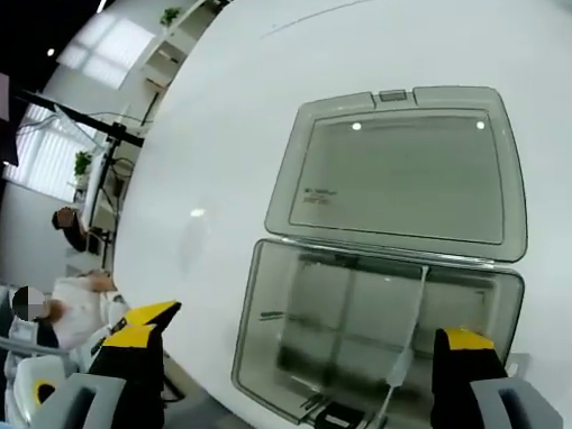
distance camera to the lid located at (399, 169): 13.3cm
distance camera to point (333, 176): 15.9cm
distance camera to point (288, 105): 25.0cm
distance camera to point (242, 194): 25.2cm
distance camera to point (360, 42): 21.4cm
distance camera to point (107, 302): 93.5cm
